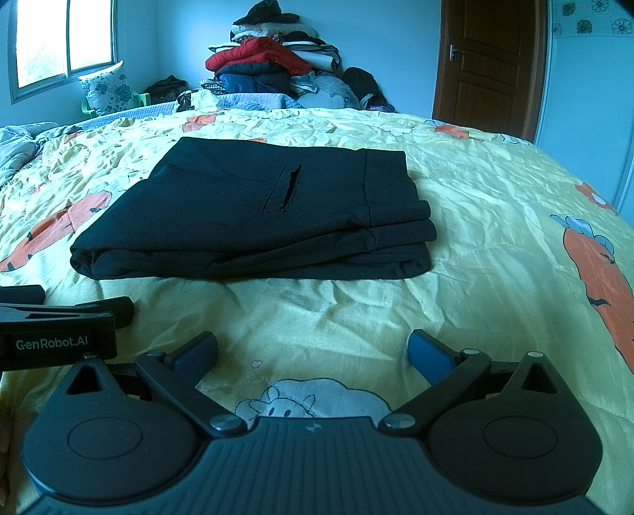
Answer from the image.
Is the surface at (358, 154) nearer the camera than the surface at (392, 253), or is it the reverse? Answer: The surface at (392, 253)
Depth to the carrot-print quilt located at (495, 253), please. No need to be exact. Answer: 8 in
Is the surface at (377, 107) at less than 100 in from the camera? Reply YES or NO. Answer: YES
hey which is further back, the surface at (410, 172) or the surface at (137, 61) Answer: The surface at (137, 61)
